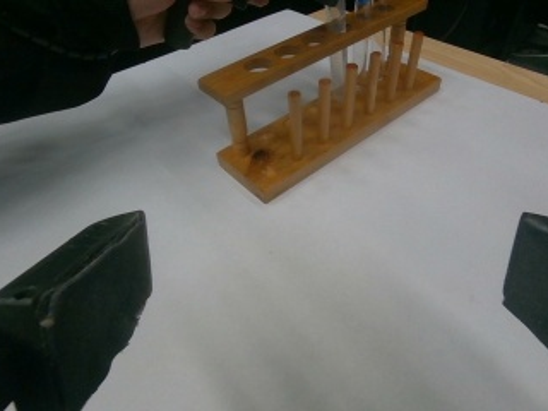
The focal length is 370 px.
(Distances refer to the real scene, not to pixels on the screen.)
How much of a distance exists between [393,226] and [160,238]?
0.174 meters

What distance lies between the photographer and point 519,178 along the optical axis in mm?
291

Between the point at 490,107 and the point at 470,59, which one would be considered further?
the point at 470,59

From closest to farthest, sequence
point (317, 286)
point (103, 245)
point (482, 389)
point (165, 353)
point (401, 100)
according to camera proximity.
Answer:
point (103, 245) < point (482, 389) < point (165, 353) < point (317, 286) < point (401, 100)

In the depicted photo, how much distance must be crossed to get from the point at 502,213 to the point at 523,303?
222mm

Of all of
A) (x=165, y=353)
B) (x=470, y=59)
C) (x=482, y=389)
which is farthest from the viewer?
(x=470, y=59)

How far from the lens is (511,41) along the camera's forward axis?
145.0cm

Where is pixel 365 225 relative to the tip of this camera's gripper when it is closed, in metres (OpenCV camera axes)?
(0.055, 0.008, 0.162)

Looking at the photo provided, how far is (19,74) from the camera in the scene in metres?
0.283

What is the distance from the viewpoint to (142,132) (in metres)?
0.386

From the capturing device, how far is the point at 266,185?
0.293 meters

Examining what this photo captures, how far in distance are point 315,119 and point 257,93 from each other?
102 mm

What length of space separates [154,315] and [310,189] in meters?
0.150

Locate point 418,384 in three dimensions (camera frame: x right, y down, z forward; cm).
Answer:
(7.7, 9.5, 19.4)

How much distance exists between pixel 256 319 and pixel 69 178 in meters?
0.230

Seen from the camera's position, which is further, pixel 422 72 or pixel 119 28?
pixel 422 72

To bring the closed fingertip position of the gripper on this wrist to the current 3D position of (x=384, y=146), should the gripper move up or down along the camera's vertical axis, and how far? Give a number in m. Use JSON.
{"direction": "up", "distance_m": 0.060}

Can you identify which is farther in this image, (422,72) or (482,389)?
(422,72)

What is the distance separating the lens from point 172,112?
1.341ft

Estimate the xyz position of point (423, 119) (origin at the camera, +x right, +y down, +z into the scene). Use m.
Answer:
(0.147, -0.085, 0.358)

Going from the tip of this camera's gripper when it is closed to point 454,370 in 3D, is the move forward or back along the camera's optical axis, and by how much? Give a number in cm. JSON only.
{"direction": "forward", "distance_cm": 8.5}

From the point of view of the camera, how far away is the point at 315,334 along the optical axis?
220 mm

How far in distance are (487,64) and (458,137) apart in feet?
0.658

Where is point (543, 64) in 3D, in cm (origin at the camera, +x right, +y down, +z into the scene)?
(117.8, -61.7, 156.4)

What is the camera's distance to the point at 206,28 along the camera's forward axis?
31.5cm

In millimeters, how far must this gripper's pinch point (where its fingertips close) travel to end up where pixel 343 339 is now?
129

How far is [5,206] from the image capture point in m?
0.328
